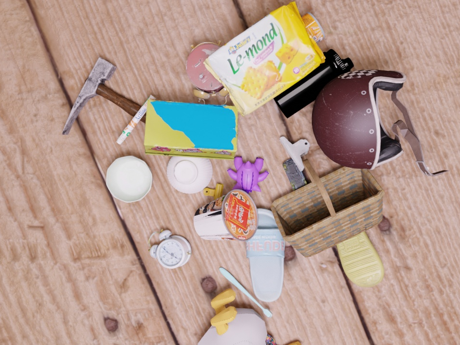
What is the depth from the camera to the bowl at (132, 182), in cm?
111.4
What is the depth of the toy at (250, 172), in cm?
110.1
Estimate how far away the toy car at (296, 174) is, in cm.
110.9
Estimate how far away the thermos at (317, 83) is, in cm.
106.2
